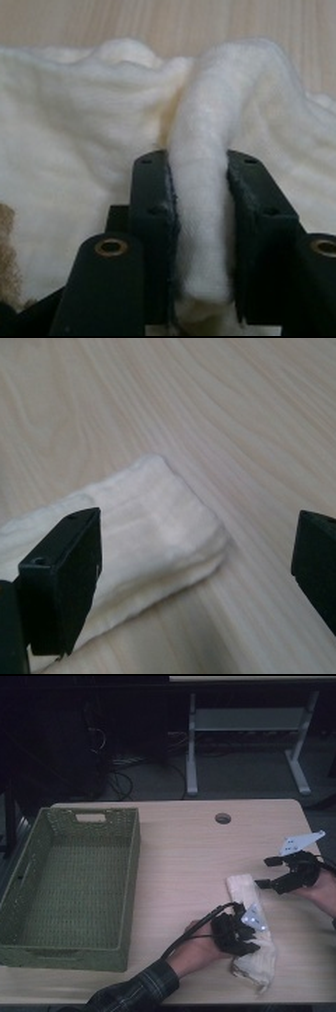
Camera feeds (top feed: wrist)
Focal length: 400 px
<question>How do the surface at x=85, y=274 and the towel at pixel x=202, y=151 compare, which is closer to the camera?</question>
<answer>the surface at x=85, y=274</answer>
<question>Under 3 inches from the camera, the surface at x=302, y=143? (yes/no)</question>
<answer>no</answer>
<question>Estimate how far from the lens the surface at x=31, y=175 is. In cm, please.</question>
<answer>10.0 centimeters</answer>
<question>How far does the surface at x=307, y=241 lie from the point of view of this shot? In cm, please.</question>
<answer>7.3 centimeters</answer>
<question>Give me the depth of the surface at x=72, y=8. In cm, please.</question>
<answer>14.1 centimeters</answer>
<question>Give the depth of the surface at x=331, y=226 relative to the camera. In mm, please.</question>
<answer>101 millimeters</answer>
